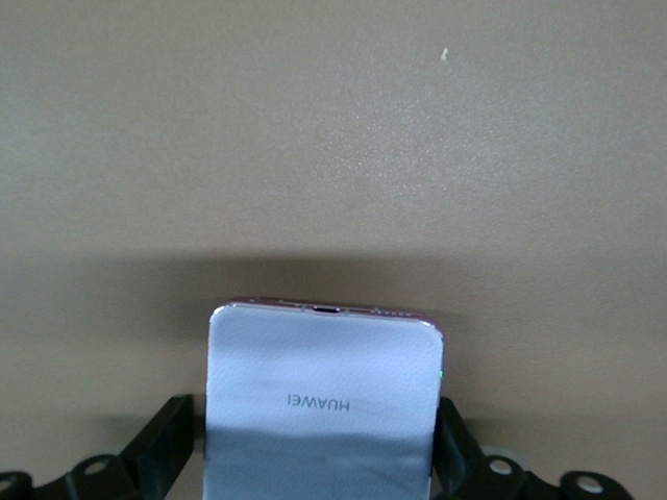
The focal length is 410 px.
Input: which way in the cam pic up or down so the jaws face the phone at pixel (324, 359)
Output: up
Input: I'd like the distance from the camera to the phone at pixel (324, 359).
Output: 5 inches
